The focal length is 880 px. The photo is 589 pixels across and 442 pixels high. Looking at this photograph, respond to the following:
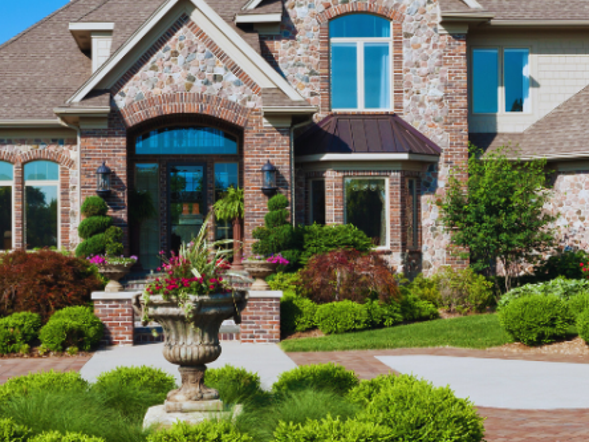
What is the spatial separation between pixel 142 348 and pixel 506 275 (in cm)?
997

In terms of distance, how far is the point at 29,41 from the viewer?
981 inches

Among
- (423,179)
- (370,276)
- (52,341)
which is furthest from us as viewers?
(423,179)

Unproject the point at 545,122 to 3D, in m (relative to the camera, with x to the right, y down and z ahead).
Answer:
(6.73, -2.65, 24.56)

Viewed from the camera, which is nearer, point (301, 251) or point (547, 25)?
point (301, 251)

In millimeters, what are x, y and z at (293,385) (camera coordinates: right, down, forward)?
(-15, 1622, 8747)

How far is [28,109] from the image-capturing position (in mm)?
22416

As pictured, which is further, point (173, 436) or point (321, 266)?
point (321, 266)

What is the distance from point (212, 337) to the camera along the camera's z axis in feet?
24.9

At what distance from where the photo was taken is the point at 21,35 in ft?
82.5

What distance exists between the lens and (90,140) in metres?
20.4

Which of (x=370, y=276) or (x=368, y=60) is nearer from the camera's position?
(x=370, y=276)

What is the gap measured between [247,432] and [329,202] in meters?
15.3

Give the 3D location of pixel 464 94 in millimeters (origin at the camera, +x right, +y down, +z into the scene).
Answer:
(4416, -3296, 23632)

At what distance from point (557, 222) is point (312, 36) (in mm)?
7909

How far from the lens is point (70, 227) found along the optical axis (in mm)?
22521

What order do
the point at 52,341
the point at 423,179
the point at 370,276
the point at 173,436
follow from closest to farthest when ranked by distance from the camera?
the point at 173,436
the point at 52,341
the point at 370,276
the point at 423,179

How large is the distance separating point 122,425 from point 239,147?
15.9 m

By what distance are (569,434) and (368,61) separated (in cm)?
1617

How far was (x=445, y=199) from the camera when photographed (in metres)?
23.2

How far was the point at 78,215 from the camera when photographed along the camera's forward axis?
2230cm

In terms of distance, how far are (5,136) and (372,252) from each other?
1003 cm

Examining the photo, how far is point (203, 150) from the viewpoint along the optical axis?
877 inches
